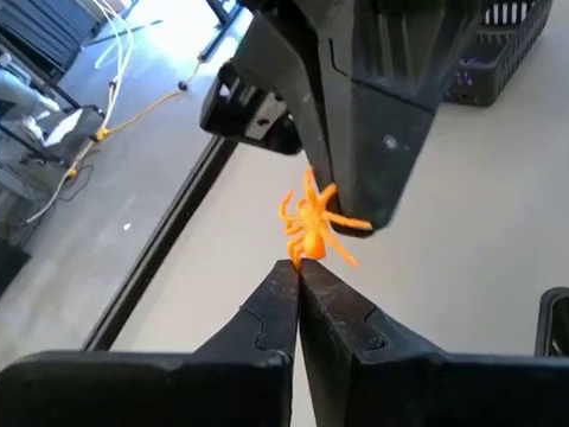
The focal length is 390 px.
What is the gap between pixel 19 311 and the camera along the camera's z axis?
203.1 centimetres

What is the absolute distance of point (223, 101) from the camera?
175mm

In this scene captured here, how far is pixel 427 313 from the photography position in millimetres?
242

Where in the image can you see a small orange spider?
[317,223]

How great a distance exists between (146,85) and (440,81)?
3157 millimetres

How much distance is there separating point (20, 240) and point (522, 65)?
2.943 metres

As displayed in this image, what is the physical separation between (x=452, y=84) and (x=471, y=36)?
0.681 feet

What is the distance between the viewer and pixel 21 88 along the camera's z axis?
2.994 metres

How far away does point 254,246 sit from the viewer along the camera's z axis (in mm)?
335

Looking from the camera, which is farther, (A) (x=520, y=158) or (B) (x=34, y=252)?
(B) (x=34, y=252)

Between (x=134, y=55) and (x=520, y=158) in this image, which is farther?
(x=134, y=55)

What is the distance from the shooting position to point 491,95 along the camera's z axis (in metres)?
0.287

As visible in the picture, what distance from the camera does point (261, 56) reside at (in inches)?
5.03

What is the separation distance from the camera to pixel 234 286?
1.054ft

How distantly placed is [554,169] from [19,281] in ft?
8.872

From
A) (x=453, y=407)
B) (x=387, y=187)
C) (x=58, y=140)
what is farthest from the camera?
(x=58, y=140)

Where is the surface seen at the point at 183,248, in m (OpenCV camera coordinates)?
(-0.101, 0.035, 0.376)

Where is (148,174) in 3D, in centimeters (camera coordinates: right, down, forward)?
(-79.2, -22.4, 217.7)
